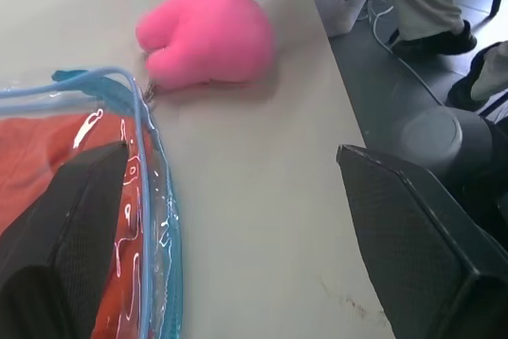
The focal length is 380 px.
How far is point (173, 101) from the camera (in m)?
0.274
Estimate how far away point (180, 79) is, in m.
0.265
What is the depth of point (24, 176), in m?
0.217
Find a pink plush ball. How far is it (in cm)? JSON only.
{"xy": [210, 34], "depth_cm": 25.2}
